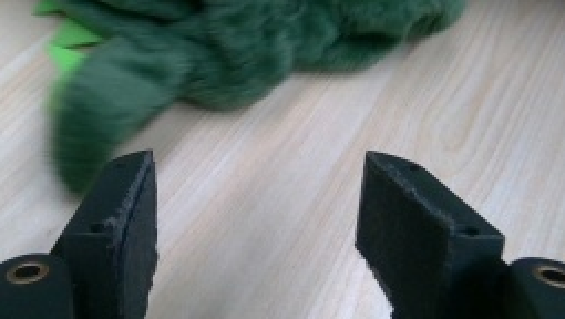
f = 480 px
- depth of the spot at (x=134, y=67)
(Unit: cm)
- 16.7 cm
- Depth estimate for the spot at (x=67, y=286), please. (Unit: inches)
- 2.5 in
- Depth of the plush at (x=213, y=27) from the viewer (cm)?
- 17.8 cm
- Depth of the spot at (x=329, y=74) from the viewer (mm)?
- 211 mm
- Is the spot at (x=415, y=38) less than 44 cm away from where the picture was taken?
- yep
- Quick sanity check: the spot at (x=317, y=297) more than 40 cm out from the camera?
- nope
